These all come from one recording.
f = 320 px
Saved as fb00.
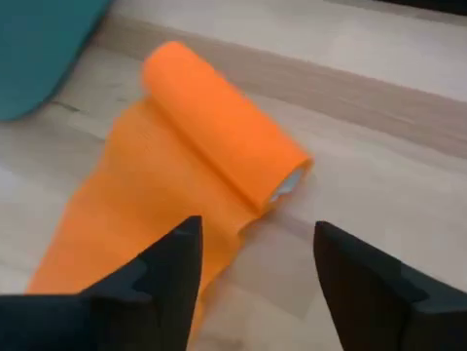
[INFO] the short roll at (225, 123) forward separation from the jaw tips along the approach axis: 2.2 in
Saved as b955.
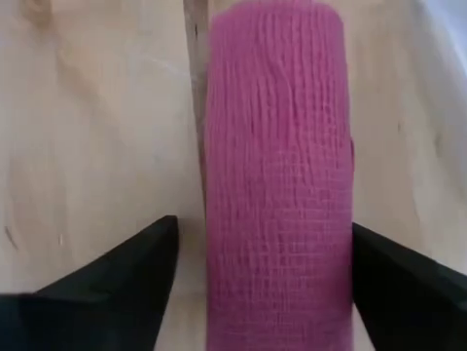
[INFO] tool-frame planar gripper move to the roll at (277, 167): Right 0.0 in and up 1.2 in
